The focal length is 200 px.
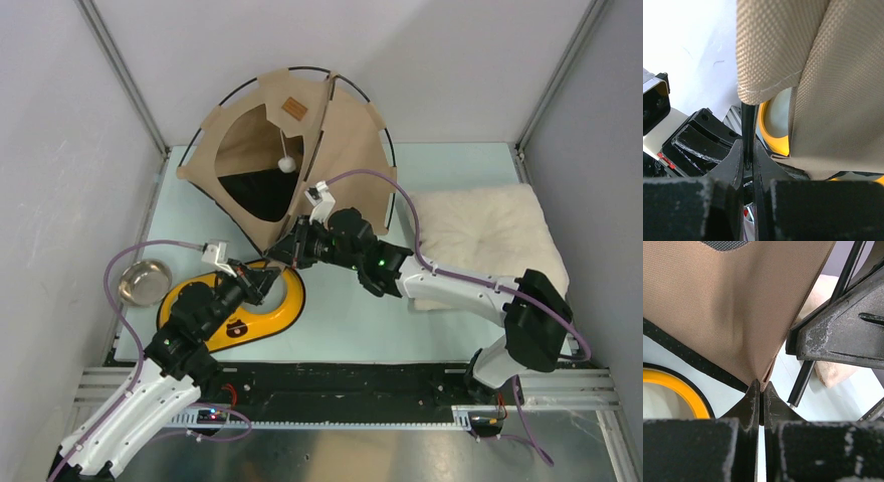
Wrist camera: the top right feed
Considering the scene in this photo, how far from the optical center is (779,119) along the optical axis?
1.583ft

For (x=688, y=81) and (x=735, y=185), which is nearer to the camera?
(x=735, y=185)

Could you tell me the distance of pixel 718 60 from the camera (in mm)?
579

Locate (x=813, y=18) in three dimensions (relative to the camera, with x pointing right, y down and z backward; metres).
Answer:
(0.017, -0.034, -0.067)

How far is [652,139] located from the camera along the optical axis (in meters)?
0.172

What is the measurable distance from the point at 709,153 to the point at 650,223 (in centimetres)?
14.7

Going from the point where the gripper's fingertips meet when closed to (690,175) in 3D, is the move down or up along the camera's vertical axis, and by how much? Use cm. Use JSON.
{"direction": "down", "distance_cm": 3.3}

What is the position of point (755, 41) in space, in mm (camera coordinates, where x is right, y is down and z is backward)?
(-3, -25, -62)

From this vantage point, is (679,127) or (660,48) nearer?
(679,127)

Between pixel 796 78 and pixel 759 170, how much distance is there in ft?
0.142

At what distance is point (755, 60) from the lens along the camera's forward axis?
6.6cm

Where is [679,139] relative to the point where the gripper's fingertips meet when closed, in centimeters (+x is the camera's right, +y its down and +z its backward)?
(-6.2, -0.1, -1.7)

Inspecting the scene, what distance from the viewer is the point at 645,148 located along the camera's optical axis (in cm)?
16.9

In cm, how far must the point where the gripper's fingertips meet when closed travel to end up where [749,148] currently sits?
4.5

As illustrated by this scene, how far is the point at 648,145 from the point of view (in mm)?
169

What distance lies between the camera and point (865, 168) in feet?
0.488

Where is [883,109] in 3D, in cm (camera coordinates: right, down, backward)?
(6.8, -0.6, -11.5)

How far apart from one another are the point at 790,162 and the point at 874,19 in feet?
0.389

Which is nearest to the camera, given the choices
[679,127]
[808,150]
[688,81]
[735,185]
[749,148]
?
[735,185]

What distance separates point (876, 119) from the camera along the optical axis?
0.397 feet

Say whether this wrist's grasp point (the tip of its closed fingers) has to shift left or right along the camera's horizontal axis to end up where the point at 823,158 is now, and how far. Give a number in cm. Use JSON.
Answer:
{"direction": "right", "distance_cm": 5.6}

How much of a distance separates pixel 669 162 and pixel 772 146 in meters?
0.298

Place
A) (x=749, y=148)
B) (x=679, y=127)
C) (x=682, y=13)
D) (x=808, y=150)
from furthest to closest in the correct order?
(x=682, y=13)
(x=679, y=127)
(x=808, y=150)
(x=749, y=148)

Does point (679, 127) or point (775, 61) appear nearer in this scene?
point (775, 61)

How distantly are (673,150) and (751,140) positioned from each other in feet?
0.341

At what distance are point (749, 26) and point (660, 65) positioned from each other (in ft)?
1.808

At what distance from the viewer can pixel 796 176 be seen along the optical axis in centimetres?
16.9
